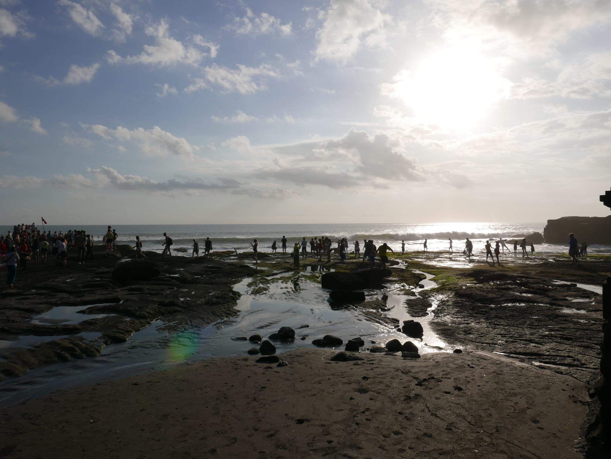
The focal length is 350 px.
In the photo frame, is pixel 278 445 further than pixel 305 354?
No

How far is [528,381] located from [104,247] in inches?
1782

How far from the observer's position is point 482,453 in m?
4.97

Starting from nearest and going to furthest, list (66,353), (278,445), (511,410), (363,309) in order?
(278,445), (511,410), (66,353), (363,309)

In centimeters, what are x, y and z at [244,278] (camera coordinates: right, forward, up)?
(-437, 2516, -356)

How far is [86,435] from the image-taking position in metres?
5.63

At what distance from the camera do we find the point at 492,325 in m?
12.5

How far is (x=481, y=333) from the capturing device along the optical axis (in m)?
11.8

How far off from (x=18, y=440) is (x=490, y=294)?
17222 mm

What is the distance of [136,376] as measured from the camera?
27.1 feet

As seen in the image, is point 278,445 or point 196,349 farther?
point 196,349

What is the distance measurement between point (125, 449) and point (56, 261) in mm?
25540

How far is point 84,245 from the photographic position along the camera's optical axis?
27562mm

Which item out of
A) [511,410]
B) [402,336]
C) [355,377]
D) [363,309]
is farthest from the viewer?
[363,309]

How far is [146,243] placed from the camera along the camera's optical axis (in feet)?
253

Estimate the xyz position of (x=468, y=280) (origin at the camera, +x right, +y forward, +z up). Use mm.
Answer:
(10022, 21422, -3103)

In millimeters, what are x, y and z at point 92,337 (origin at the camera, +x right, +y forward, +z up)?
(-6840, 11188, -3462)

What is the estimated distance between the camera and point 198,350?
417 inches

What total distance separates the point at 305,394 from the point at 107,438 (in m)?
3.52

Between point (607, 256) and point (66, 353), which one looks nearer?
point (66, 353)

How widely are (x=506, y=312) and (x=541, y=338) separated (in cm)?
317

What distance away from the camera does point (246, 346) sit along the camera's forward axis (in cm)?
1100

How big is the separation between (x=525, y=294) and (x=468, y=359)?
9374mm
